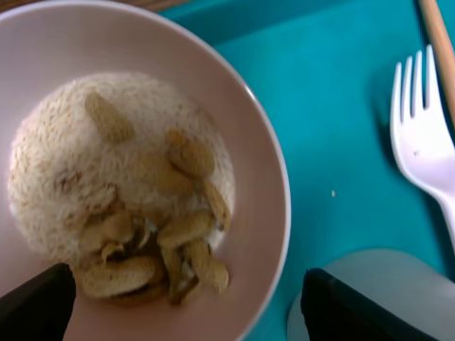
Would a gripper entering from the right border of the photo reach the white cup sooner than one entering from the left border? -> yes
To separate the white cup from the gripper, is it good advice to move the white cup toward the camera image's left? -> no
